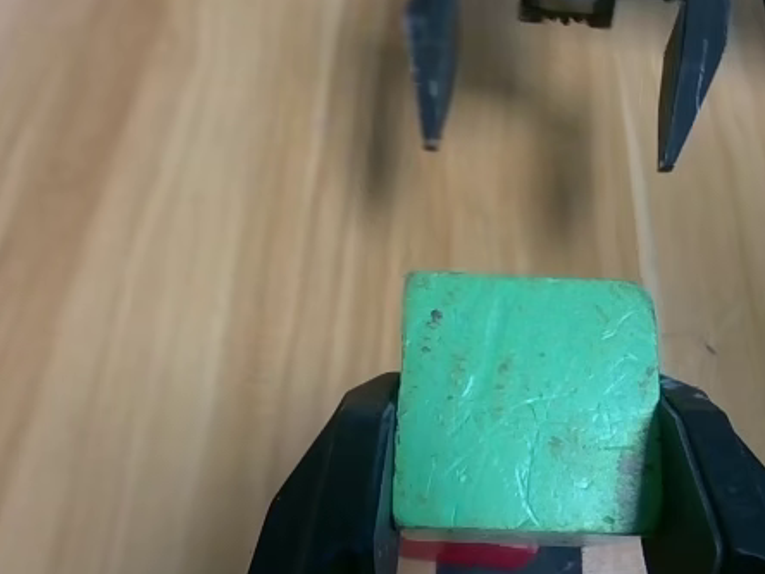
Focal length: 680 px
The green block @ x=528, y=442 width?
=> My estimate is 1.6 inches.
